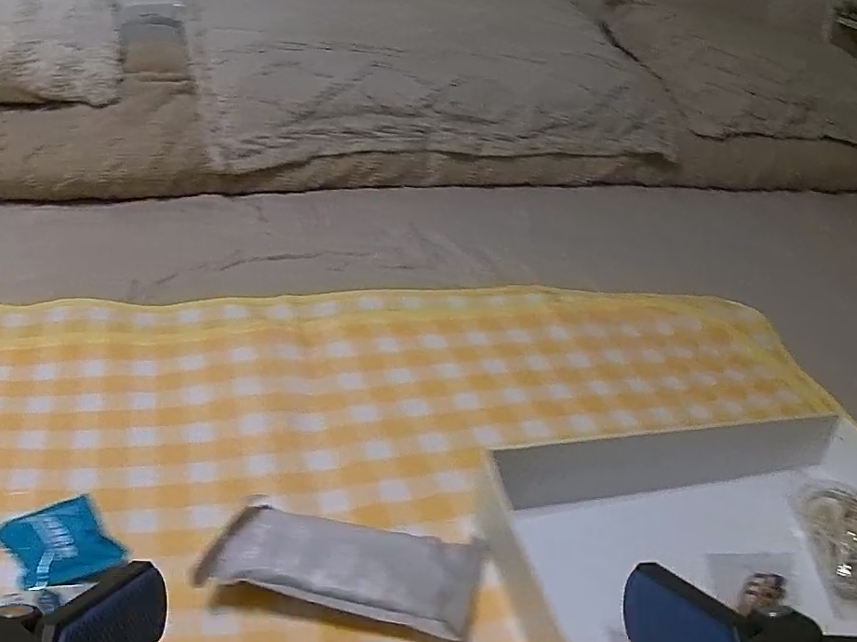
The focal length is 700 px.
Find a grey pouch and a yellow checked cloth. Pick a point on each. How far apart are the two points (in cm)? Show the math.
Grey pouch: pixel (414, 581), depth ≈ 35.1 cm
Yellow checked cloth: pixel (341, 405), depth ≈ 49.5 cm
Gap in the image plane ≈ 10.3 cm
Depth gap = 49.5 − 35.1 = 14.4 cm
Total distance = √(gap in the image plane² + depth gap²) = √(10.3² + 14.4²) = 17.7 cm
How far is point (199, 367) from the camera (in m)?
0.51
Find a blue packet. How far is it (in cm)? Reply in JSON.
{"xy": [58, 543], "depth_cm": 34.0}
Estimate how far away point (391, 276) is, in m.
0.66
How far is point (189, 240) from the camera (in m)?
0.69
